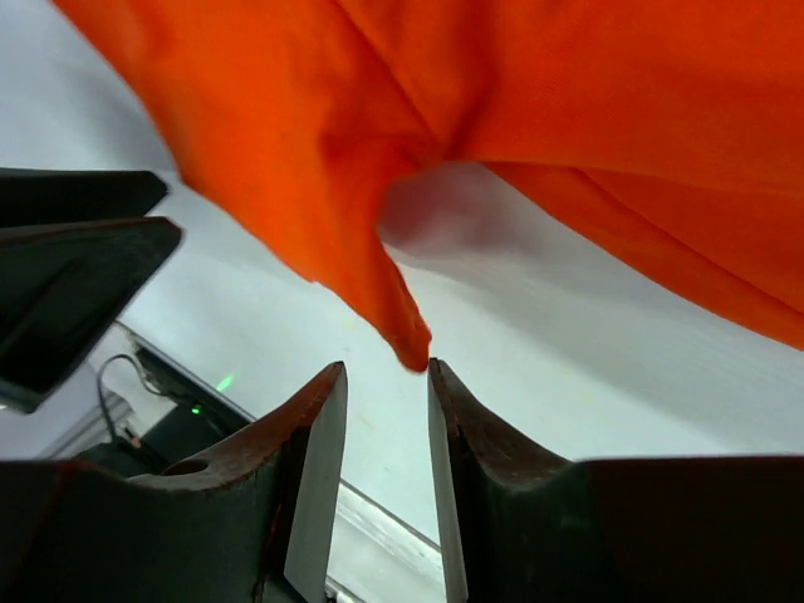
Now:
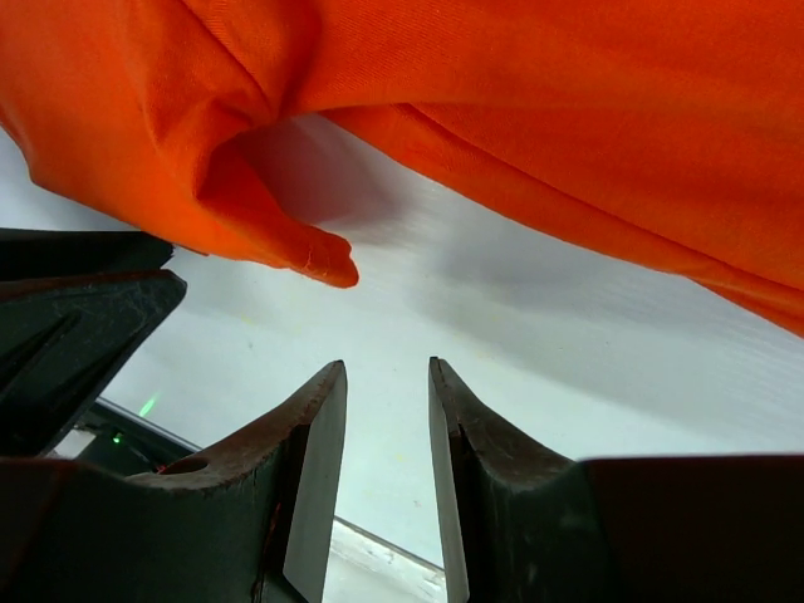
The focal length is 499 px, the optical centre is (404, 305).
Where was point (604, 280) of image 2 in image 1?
[737, 352]
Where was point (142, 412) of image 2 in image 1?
[220, 387]
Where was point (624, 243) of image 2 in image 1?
[775, 325]
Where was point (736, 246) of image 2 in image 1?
out of view
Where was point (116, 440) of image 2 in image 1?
[194, 410]
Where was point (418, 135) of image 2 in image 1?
[574, 191]
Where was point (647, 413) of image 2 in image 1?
hidden
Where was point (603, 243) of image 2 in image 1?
[750, 321]
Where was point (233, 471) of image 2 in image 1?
on the gripper
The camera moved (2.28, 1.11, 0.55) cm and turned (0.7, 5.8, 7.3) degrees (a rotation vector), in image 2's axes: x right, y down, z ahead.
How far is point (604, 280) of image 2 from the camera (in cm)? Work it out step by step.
Match in image 1: (737, 352)
Lens distortion: small
Without the rotation = (737, 352) rotated by (-0.7, -5.8, -7.3) degrees = (672, 318)
Parallax in x = 672 − 604 = 68 px
Pixels from centre = 672 − 404 = 268 px
Depth = (focal length × move right − pixels from centre × move ahead) / parallax = (499 × 2.28 − 268 × 0.55) / 68 = (1137.72 − 147.4) / 68 = 990.32 / 68 = 14.6 cm
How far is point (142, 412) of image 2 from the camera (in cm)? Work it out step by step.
Match in image 1: (220, 387)
Lens distortion: small
Without the rotation = (220, 387) rotated by (-0.7, -5.8, -7.3) degrees = (173, 424)
Parallax in x = 173 − 142 = 31 px
Pixels from centre = 173 − 404 = -231 px
Depth = (focal length × move right − pixels from centre × move ahead) / parallax = (499 × 2.28 − (-231) × 0.55) / 31 = (1137.72 − (-127.05)) / 31 = 1264.77 / 31 = 40.8 cm
